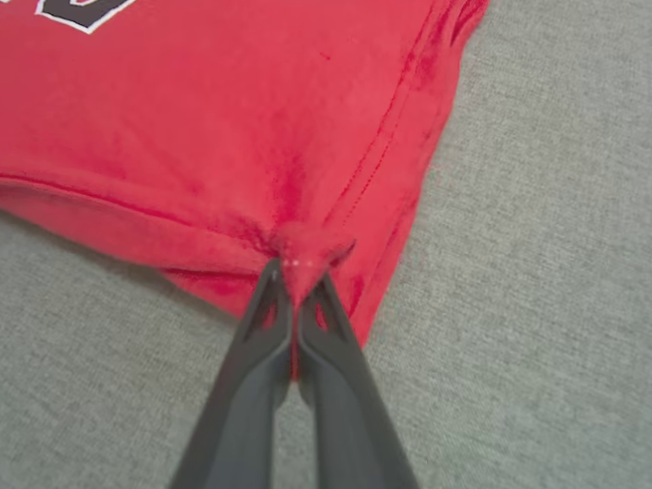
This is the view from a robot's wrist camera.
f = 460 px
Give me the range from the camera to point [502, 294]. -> Close to 0.153 m.
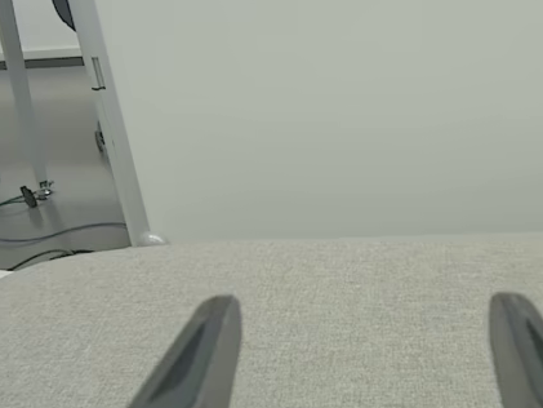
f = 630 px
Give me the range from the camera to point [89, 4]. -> Close to 0.691 m.
